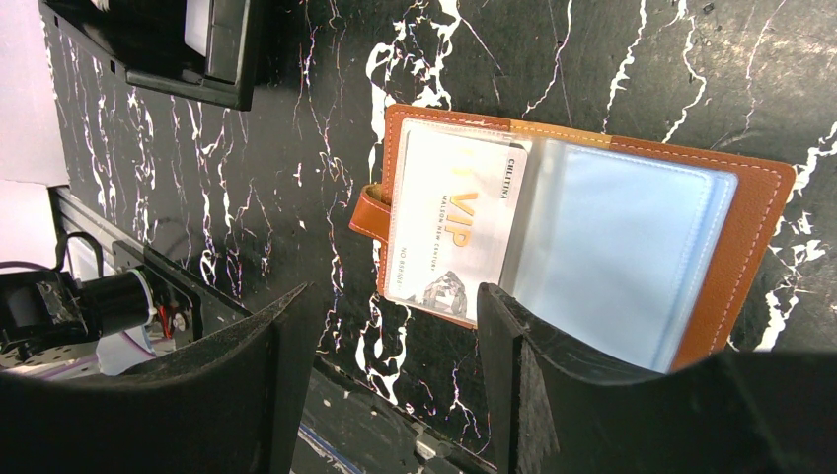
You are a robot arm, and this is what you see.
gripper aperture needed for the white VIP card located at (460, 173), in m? The white VIP card located at (460, 173): about 0.056 m.
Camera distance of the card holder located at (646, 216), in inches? I'd say 6.3 in.
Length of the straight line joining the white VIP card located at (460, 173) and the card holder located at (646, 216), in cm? I'd say 7.7 cm.
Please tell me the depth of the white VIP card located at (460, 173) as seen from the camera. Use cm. It's roughly 19.0 cm from the lens.
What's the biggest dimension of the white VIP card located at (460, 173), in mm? Roughly 88 mm at its longest.
